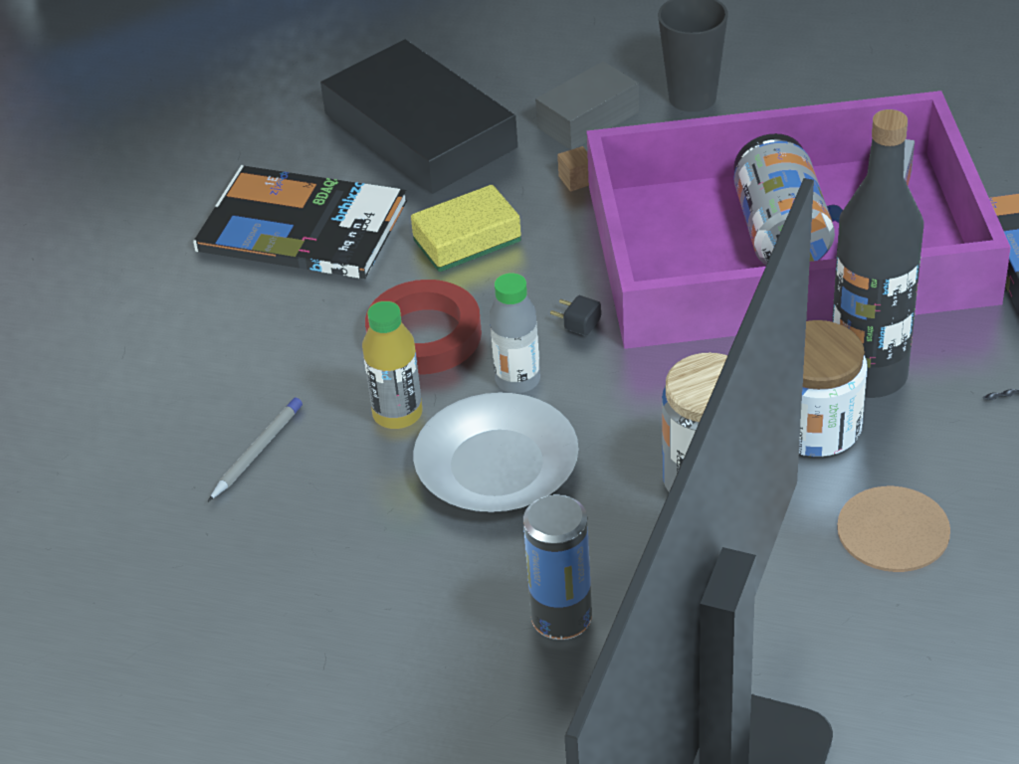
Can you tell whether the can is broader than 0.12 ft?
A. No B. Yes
B. Yes
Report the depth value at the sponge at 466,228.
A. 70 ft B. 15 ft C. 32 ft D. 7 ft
D. 7 ft
